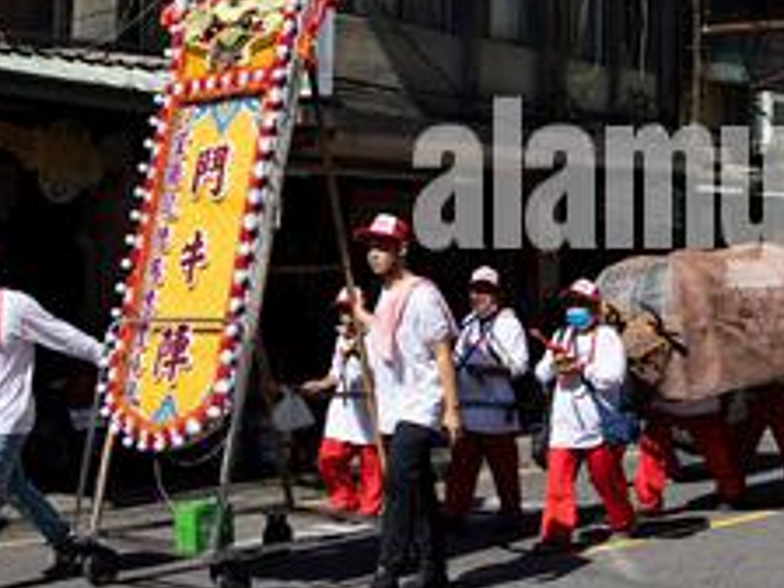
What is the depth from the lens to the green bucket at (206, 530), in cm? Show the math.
Edges: (173, 527), (234, 527)
True size across the line of sight ≈ 31.8 cm
Apparent size = 234 − 173 = 61 px
Focal length ≈ 1540 px
Distance = focal length × true size ÷ apparent size = 1540 × 31.8 ÷ 61 = 802.8 cm
